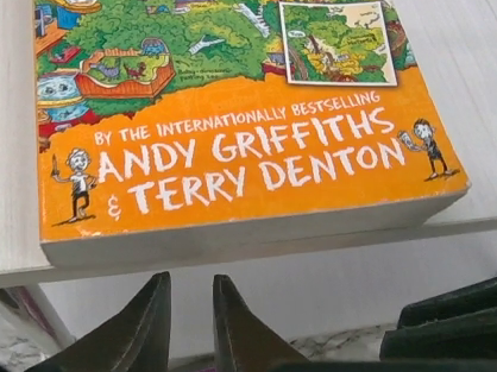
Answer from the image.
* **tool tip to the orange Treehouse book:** 57 mm
